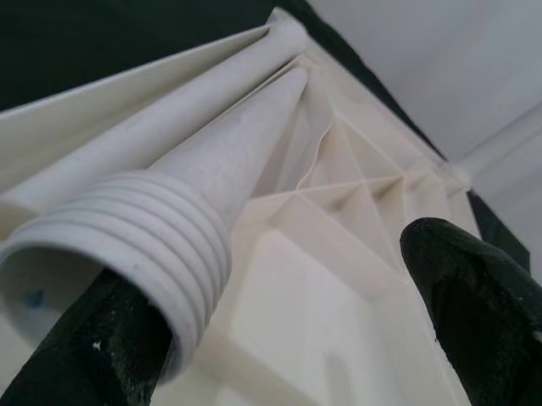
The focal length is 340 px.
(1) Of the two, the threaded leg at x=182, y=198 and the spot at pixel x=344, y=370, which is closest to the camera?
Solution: That's the threaded leg at x=182, y=198.
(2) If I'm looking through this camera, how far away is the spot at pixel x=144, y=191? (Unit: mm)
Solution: Roughly 70 millimeters from the viewpoint.
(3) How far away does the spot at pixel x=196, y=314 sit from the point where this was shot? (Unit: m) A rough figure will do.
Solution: Approximately 0.07 meters.
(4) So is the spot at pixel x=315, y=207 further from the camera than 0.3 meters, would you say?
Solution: Nope
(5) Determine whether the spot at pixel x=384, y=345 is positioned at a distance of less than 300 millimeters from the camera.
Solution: Yep
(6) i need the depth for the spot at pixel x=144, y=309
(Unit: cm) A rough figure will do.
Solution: Estimated at 6 centimeters.
